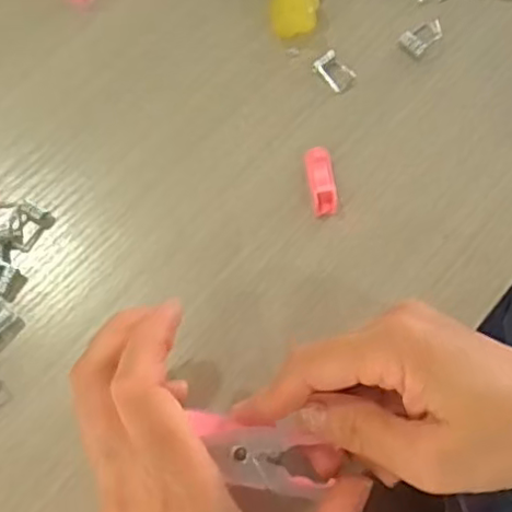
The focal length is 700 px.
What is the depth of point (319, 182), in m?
0.341
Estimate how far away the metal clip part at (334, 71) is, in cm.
36.6
